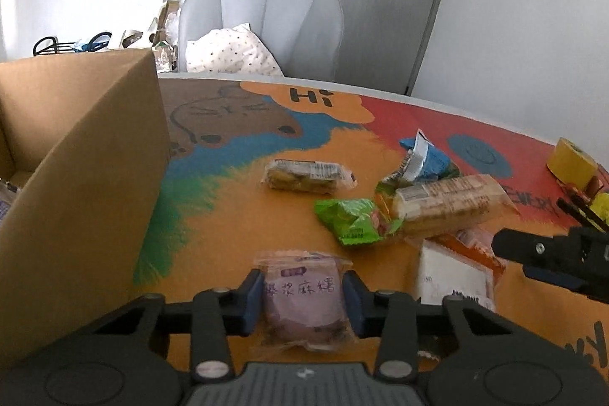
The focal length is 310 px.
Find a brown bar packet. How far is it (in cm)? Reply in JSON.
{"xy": [308, 175], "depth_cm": 22.1}
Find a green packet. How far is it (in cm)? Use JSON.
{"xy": [352, 220], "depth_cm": 18.2}
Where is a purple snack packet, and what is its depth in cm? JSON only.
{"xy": [301, 301], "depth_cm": 13.3}
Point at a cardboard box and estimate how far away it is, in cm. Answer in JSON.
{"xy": [68, 191], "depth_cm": 8.1}
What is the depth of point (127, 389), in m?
0.047
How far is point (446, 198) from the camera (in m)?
0.199
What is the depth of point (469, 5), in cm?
115.5
